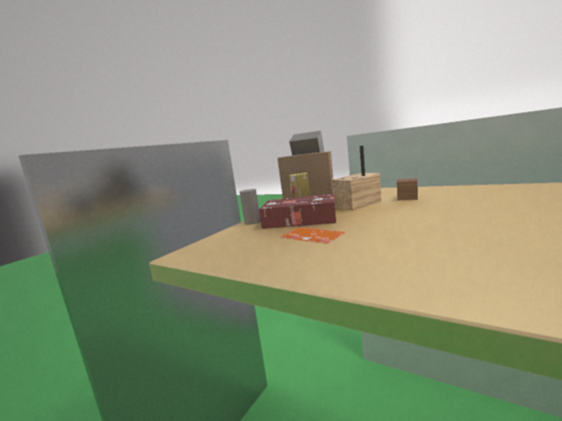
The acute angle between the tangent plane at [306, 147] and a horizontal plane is 71°.
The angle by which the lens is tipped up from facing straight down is 78°.
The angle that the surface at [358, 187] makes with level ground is 90°.
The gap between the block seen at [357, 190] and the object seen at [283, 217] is 1.0 inches.
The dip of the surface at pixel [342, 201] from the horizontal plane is 90°.
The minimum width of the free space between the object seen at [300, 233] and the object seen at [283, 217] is 0.4 inches.
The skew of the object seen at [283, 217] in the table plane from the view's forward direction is 79°.
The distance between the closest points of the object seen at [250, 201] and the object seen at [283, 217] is 0.6 inches.
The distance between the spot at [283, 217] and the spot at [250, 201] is 3.1 inches.
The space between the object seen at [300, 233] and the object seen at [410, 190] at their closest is 8.5 inches.
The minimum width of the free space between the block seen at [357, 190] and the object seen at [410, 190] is 1.2 inches.
